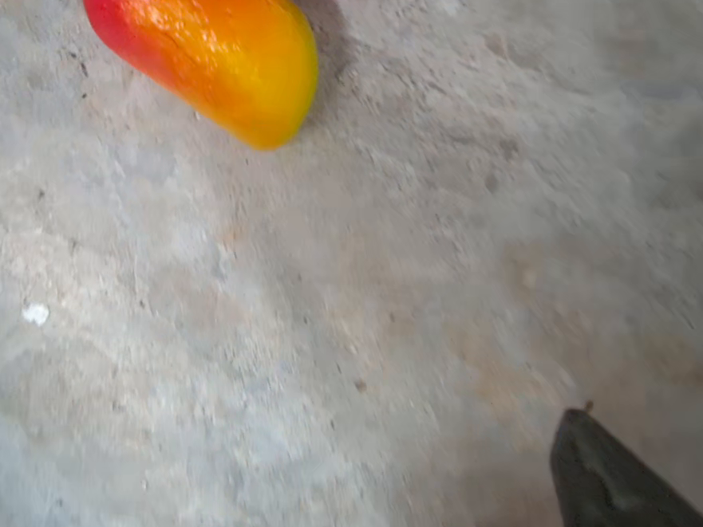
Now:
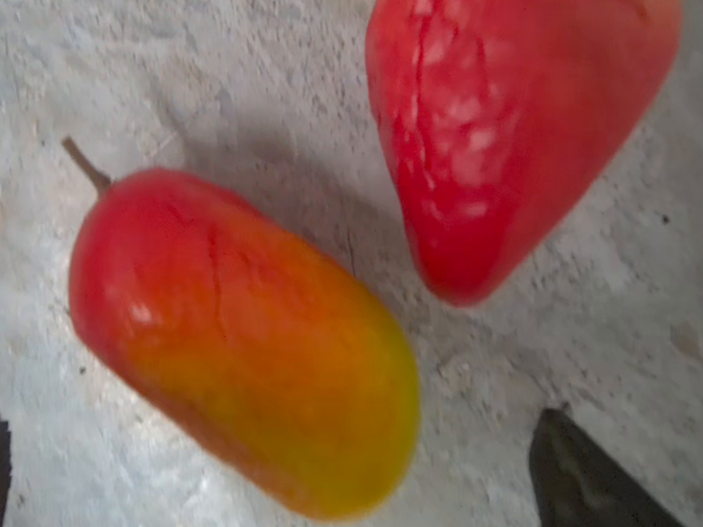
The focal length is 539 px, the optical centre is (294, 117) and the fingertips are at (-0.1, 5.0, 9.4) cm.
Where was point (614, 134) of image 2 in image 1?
out of view
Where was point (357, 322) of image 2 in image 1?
[276, 6]
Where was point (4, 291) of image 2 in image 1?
[22, 42]
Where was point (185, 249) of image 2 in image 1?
out of view
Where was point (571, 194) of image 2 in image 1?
out of view
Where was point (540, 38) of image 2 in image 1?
out of view
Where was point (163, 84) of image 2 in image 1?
out of view
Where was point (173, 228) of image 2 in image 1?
out of view
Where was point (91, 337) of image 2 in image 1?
[98, 20]
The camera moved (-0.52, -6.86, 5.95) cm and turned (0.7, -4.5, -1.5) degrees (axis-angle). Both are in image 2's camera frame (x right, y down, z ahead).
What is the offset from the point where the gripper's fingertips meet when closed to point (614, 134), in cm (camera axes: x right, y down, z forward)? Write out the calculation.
Same point in image 1: out of view, so can't triangulate
Depth ~ 9.2 cm
Right of the camera = (x - centre x) * depth / focal length = (614 - 294) * 9.2 / 539 = 5.5 cm
Down from the camera = (y - centre y) * depth / focal length = (134 - 117) * 9.2 / 539 = 0.3 cm
Offset = (right, down, depth) - fingertips = (5.5, 0.3, 9.2) - (-0.1, 5.0, 9.4) = (5.6, -4.7, -0.2) cm
If I closed now, would that point be between the fingertips? no
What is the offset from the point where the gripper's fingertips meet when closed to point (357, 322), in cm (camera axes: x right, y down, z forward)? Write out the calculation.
Same point in image 1: (276, 6)
Lens distortion: small
Corrected for the turn = (276, 6) rotated by (-0.7, 4.5, 1.5) degrees = (321, 13)
Disparity in y = 13 - 322 = -309 px
Pixels from centre = 13 - 117 = -104 px
Depth = (focal length * move down - pixels from centre * move ahead) / disparity = (539 * (-6.86) - (-104) * 5.95) / (-309) = (-3697.54 - (-618.8)) / (-309) = -3078.74 / (-309) = 10.0 cm
Right of the camera ~ 1.2 cm
Down from the camera ~ 3.6 cm
Offset = (right, down, depth) - fingertips = (1.2, 3.6, 10.0) - (-0.1, 5.0, 9.4) = (1.3, -1.4, 0.6) cm
If I closed now, would that point be between the fingertips? maybe
